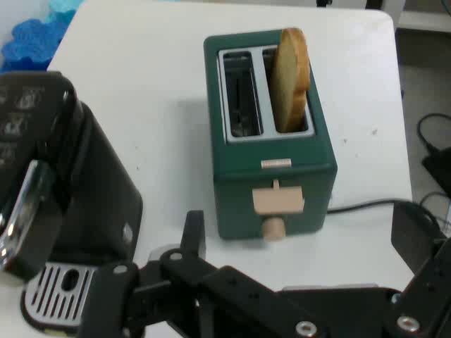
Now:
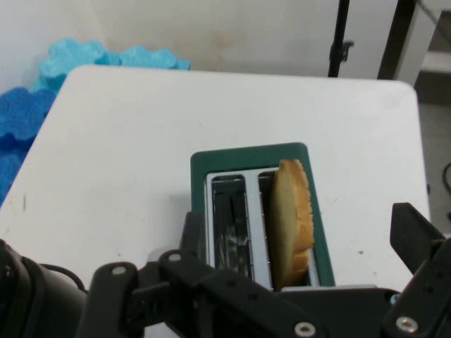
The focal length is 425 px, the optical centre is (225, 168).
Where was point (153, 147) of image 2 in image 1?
[161, 64]
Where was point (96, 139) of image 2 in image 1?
[109, 57]
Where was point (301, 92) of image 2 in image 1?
[293, 20]
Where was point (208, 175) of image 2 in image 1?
[220, 51]
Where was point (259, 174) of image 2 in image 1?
[263, 51]
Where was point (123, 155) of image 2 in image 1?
[134, 70]
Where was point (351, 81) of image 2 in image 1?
[337, 9]
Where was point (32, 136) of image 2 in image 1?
[48, 59]
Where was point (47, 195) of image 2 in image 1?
hidden
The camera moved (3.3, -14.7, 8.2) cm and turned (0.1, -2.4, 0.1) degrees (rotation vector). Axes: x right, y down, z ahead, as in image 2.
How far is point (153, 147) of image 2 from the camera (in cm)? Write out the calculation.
Same point in image 1: (161, 64)
Lens distortion: small
Without the rotation = (161, 64) rotated by (-0.1, 2.4, -0.1) degrees = (179, 65)
Parallax in y = 65 - 147 = -82 px
Pixels from centre = 65 - 168 = -103 px
Depth = (focal length * move down - pixels from centre * move ahead) / parallax = (425 * (-14.7) - (-103) * 8.2) / (-82) = (-6247.5 - (-844.6)) / (-82) = -5402.9 / (-82) = 65.9 cm
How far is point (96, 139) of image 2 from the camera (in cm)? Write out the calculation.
Same point in image 1: (109, 57)
Lens distortion: small
Without the rotation = (109, 57) rotated by (-0.1, 2.4, -0.1) degrees = (128, 59)
Parallax in y = 59 - 139 = -80 px
Pixels from centre = 59 - 168 = -109 px
Depth = (focal length * move down - pixels from centre * move ahead) / parallax = (425 * (-14.7) - (-109) * 8.2) / (-80) = (-6247.5 - (-893.8)) / (-80) = -5353.7 / (-80) = 66.9 cm
